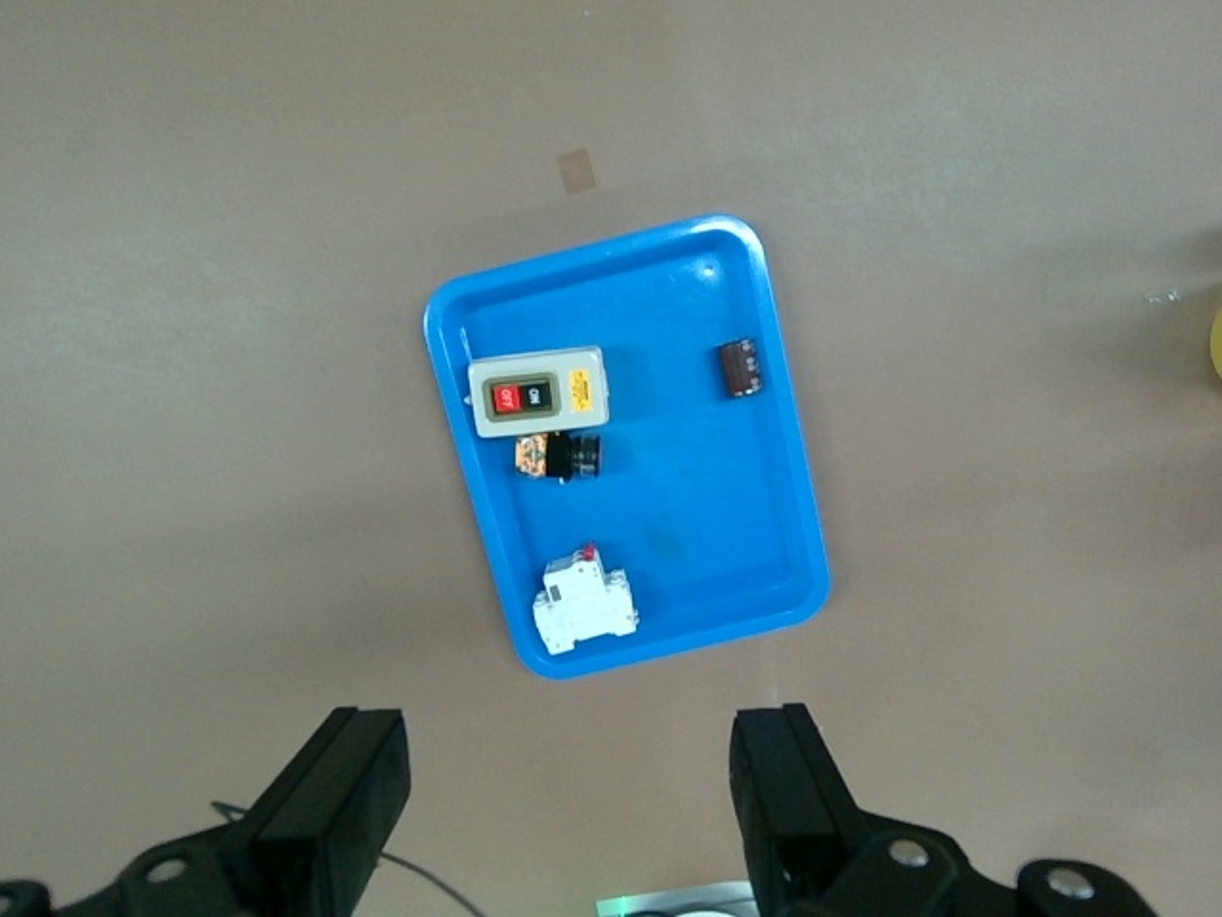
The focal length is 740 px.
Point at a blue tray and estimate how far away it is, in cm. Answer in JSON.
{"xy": [697, 505], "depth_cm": 62.0}
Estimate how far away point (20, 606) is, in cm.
63.2
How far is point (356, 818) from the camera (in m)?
0.16
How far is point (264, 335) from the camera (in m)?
0.59
